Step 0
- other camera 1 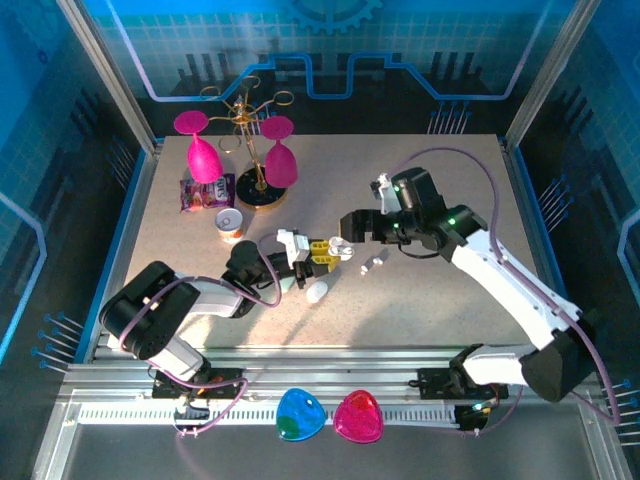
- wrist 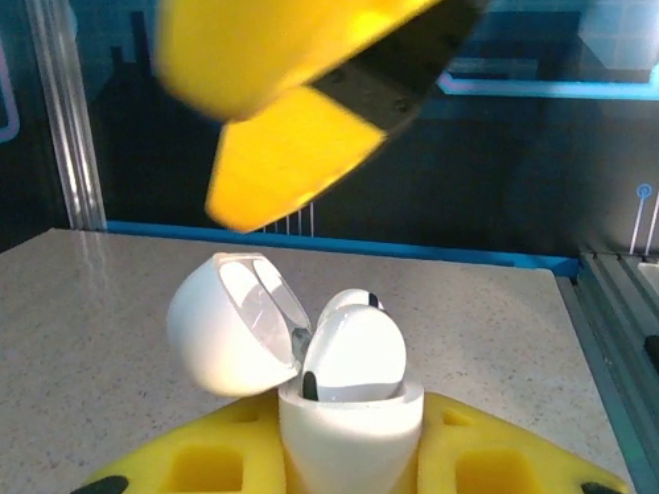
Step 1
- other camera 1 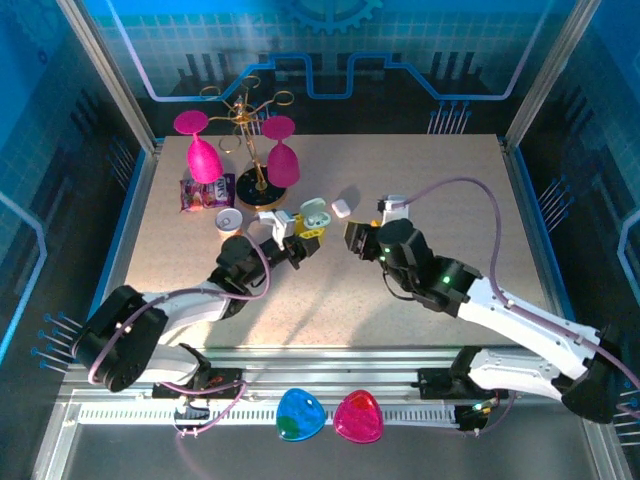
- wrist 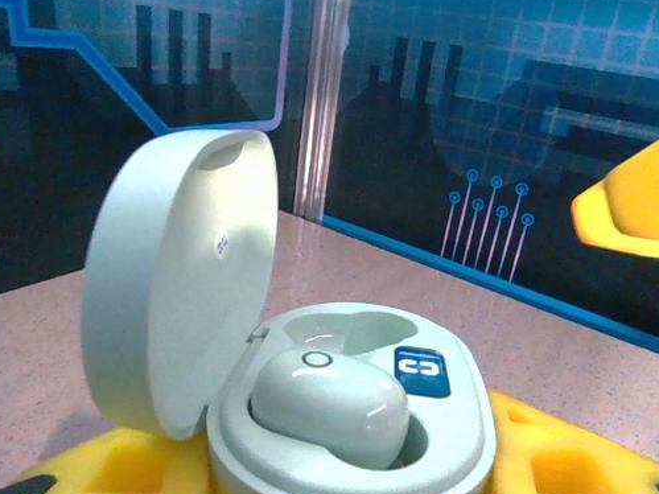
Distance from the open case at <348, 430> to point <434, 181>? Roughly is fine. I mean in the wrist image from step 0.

Around 64 centimeters.

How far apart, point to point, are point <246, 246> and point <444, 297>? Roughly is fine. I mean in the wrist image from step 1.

Around 58 centimeters.

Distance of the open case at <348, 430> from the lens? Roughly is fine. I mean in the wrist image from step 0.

Around 7 centimeters.

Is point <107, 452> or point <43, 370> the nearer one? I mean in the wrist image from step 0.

Point <107, 452>.

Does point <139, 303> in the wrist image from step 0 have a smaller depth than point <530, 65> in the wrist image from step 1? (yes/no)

Yes.

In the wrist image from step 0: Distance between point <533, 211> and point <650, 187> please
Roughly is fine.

Around 14 centimeters.

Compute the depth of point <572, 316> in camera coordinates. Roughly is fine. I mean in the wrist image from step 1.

Around 68 centimeters.

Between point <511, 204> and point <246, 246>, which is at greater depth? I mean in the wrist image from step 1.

Point <511, 204>.

